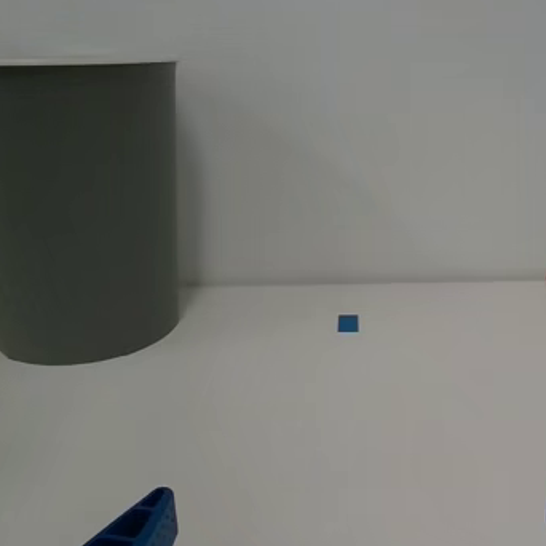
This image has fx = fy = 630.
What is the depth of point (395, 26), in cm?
57.4
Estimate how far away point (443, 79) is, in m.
0.590
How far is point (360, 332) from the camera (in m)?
0.575
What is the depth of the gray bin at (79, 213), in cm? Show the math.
Actual size ≈ 24.0 cm
Edge pixels: (80, 63), (80, 361)
Size in pixels = 361 − 63 = 298 px
Depth = focal length × actual size / size in pixels = 630 × 24.0 / 298 = 50.7 cm
